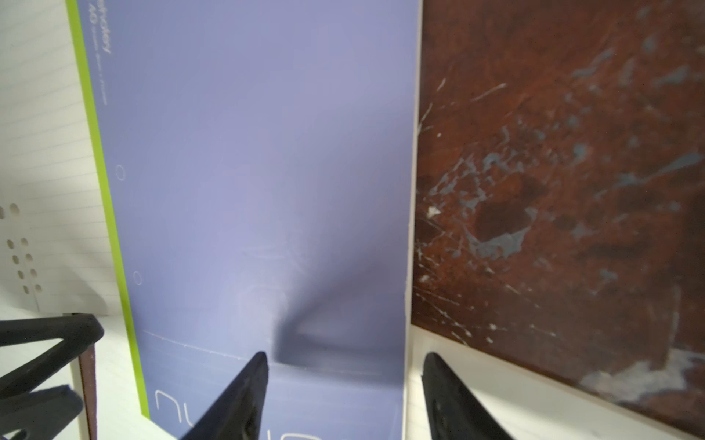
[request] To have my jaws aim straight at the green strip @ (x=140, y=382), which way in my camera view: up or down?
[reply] The gripper, to aim squarely at the green strip @ (x=140, y=382), must move in the image down.
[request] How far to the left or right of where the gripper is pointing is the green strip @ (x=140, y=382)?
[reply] Centering the tool tip on the green strip @ (x=140, y=382) calls for a sideways translation of 12.6 cm left.
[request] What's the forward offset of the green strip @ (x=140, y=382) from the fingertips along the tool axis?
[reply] Only counting the approach direction, the green strip @ (x=140, y=382) is forward of the fingertip plane by 3.0 cm.
